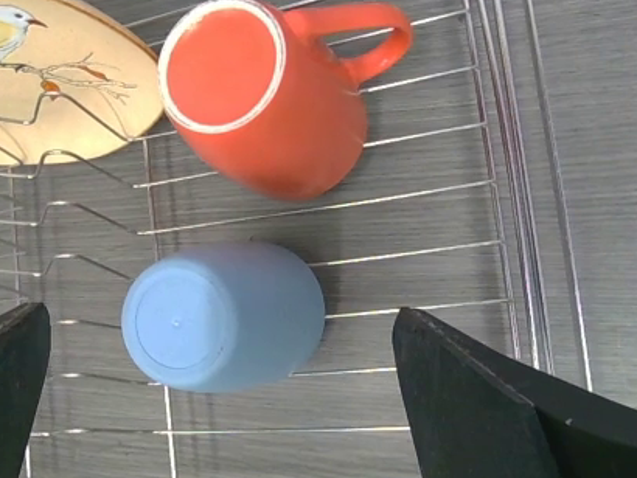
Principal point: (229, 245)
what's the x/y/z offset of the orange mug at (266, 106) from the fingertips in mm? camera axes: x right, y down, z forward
17, -72, 86
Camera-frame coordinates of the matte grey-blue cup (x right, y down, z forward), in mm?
-3, 27, 234
